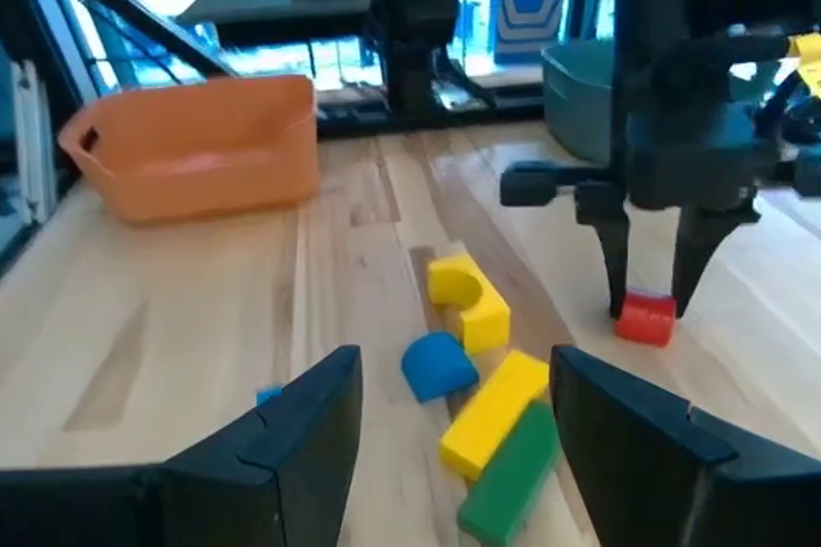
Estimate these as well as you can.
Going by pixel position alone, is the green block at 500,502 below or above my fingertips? In the photo, the green block at 500,502 is below the fingertips.
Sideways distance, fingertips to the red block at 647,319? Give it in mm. Probably 128 mm right.
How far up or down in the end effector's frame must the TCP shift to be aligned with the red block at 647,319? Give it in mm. Go 72 mm down.
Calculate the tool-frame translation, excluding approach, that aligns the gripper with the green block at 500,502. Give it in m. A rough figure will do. Shift 0.03 m right and 0.11 m down.
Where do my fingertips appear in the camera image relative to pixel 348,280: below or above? The fingertips appear below pixel 348,280 in the camera image.
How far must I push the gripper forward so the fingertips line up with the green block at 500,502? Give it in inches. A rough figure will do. Around 3 in to go.
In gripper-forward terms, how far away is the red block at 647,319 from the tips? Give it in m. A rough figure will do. That'd be 0.18 m.
